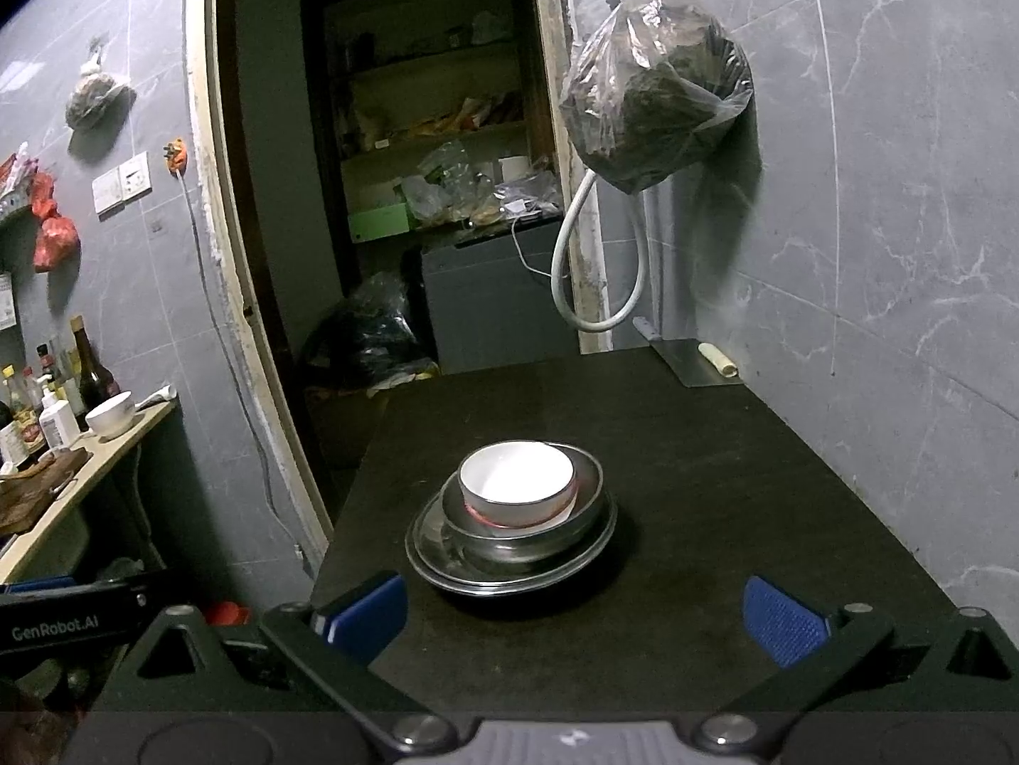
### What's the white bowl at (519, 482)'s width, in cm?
Around 8.2 cm across.

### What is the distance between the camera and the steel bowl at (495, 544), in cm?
Maybe 35.4 cm.

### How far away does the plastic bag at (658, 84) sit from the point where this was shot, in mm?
Maybe 442 mm.

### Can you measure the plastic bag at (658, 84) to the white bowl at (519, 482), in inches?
Around 16.5 in, point to point.

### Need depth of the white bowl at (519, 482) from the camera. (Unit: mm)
About 379 mm.

